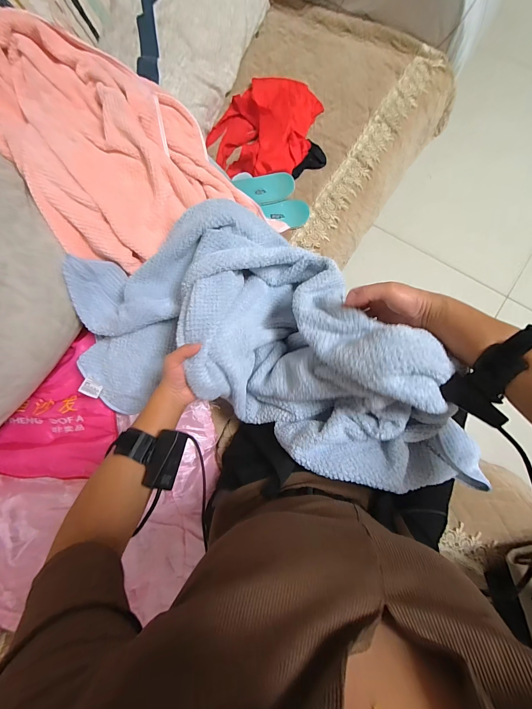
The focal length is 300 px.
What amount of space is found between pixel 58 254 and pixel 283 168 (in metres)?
0.425

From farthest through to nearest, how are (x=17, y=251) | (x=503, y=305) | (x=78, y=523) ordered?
(x=503, y=305) → (x=17, y=251) → (x=78, y=523)

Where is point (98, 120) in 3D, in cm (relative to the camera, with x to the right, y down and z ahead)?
(-29.1, -40.7, 51.6)

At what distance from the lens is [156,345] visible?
0.505 m

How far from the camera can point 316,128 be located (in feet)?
2.000

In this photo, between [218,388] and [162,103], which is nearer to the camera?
[218,388]

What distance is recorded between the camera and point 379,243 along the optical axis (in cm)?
94.8

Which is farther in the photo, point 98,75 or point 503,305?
point 503,305

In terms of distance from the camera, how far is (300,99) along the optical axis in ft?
1.925

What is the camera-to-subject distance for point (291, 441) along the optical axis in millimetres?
414

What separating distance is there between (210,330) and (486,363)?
32.2 centimetres

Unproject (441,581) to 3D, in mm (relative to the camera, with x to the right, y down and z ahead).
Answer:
(124, 161, 210)

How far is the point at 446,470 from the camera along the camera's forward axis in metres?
0.417

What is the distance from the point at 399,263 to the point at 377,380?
77.7cm

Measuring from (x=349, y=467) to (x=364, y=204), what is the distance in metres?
0.522

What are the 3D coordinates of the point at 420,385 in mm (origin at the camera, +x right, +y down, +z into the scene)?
(170, 34, 326)

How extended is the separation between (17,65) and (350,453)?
82.1cm

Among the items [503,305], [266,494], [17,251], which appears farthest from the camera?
[503,305]

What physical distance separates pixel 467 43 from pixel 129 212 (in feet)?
2.430

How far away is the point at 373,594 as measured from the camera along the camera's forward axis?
0.629 ft

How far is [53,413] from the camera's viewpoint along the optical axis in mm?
560

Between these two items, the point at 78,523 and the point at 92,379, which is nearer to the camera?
the point at 78,523

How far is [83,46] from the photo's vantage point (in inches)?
20.60
